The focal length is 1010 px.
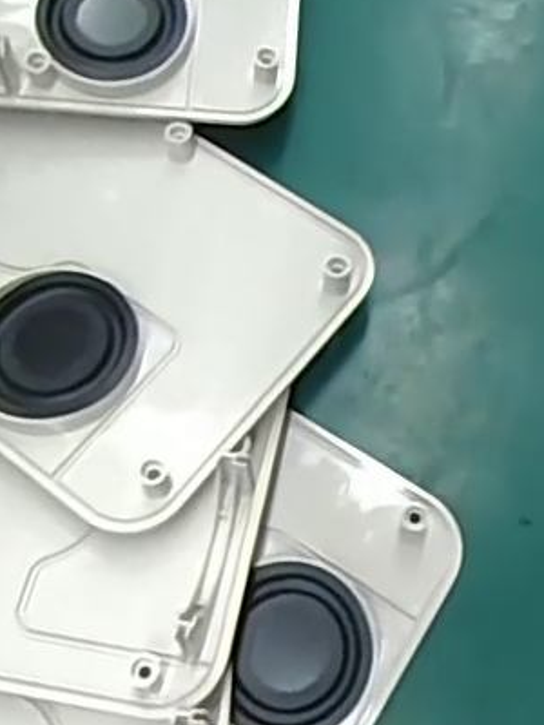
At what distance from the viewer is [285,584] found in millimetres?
248

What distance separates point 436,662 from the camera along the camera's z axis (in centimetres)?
24.6

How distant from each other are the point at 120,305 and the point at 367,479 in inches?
2.98

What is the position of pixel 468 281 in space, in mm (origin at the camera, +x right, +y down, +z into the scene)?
(54, -22, 275)

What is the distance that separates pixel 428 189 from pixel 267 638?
0.421 ft

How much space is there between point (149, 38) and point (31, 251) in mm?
65

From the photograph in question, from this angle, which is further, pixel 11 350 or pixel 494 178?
pixel 494 178

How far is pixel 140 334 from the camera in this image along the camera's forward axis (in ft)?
0.82

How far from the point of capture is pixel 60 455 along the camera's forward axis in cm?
24.0

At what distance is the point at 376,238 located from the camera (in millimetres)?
280

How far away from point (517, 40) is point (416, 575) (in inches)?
6.33

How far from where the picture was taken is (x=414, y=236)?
0.28m

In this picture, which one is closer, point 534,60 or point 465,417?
point 465,417

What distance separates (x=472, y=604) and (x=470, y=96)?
0.14 meters

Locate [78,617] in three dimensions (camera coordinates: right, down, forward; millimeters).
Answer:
(-42, 56, 231)

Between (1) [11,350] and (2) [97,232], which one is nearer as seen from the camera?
(1) [11,350]

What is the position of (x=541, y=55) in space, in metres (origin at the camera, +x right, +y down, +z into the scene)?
(0.081, -0.092, 0.294)

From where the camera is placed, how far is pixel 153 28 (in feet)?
0.89

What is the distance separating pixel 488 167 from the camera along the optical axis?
11.15 inches

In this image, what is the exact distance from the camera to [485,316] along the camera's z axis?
271 millimetres

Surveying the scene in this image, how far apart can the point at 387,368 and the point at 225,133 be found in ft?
0.26
